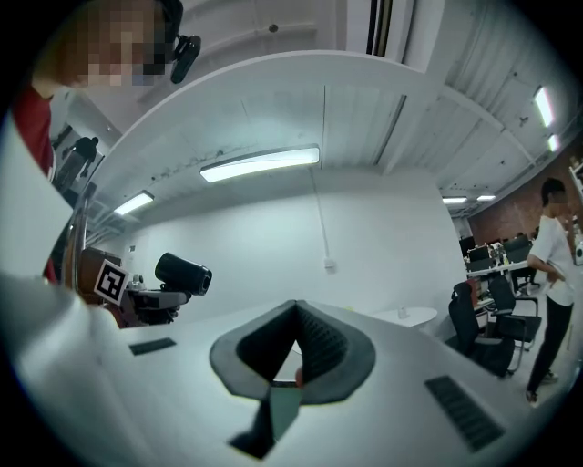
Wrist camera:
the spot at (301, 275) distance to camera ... 4.6 feet
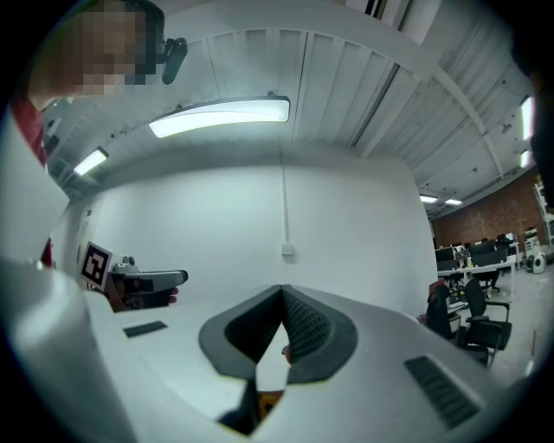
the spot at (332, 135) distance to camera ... 4.5 feet
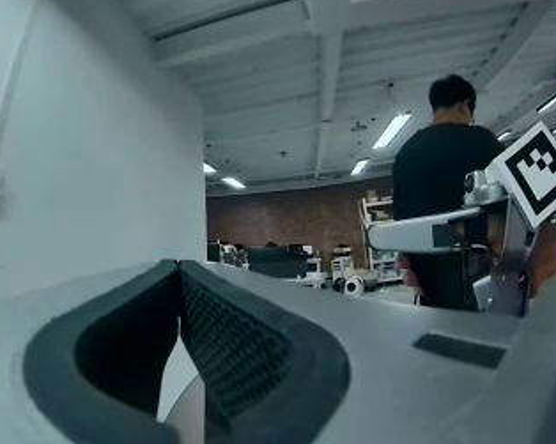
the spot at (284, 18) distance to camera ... 4.8 feet
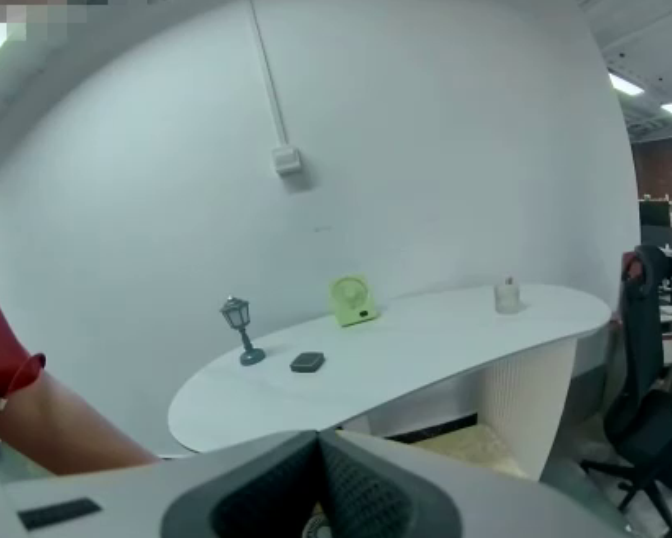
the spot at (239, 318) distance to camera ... 2.1 feet
